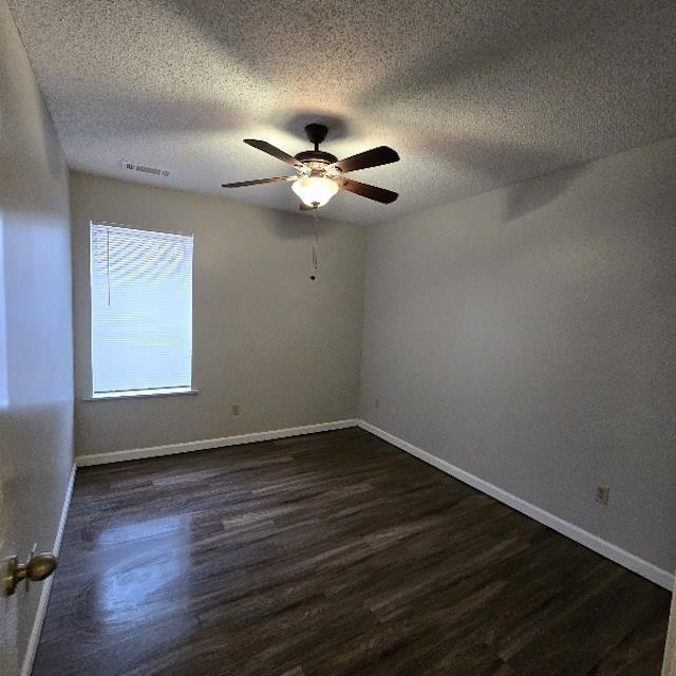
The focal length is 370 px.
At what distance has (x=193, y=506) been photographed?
272 cm

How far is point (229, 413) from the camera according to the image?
387 cm

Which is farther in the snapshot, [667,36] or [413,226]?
[413,226]

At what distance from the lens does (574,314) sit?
253cm

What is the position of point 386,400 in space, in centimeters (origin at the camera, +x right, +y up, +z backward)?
(55, -72, -427)

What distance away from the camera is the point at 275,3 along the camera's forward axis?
51.2 inches

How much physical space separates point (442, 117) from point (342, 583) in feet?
8.47

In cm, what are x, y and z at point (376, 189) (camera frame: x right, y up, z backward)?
(23, 90, -226)

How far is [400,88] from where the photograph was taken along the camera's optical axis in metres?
1.75

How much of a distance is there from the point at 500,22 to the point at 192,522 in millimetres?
3092

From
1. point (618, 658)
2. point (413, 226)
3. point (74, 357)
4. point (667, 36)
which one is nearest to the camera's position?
point (667, 36)

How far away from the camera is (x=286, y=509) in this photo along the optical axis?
273 centimetres

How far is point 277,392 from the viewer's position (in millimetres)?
4109

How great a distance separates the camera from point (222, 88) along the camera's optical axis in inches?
70.5

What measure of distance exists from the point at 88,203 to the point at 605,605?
14.6 feet

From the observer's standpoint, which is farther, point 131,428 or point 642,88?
point 131,428

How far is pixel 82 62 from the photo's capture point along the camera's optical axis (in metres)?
1.65

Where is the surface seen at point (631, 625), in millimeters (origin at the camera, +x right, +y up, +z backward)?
(1444, -1418, -1833)

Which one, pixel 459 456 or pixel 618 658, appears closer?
pixel 618 658

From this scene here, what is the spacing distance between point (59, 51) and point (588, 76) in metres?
2.26

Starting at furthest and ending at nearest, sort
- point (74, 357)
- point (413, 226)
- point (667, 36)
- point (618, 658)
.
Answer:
point (413, 226) > point (74, 357) > point (618, 658) > point (667, 36)

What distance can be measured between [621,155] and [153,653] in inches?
141

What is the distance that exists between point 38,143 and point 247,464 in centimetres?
276
